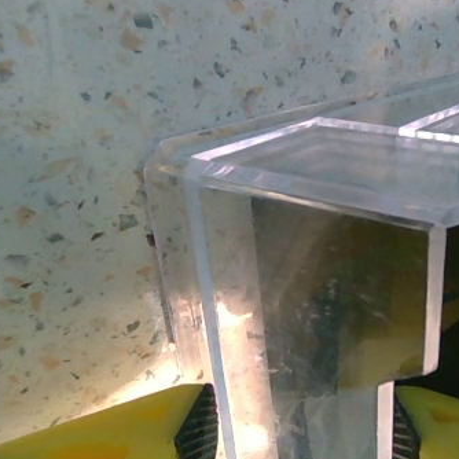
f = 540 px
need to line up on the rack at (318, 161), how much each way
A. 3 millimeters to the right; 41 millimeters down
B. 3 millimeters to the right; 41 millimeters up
B
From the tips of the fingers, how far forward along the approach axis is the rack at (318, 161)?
15 millimeters
